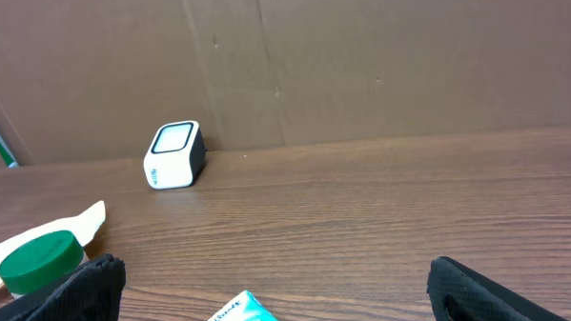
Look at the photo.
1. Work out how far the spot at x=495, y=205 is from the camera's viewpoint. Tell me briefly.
15.0 in, roughly.
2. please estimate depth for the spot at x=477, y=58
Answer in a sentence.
It's roughly 20.2 in from the lens.
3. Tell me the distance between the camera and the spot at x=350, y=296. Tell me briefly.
Estimated at 11.8 in.
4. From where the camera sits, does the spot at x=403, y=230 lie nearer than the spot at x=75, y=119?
yes
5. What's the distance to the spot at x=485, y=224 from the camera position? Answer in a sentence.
It's roughly 14.0 in from the lens.
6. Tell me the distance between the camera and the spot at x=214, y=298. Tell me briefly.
12.8 in or so.
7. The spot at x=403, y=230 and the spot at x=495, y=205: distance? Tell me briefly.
Straight line: 4.8 in.
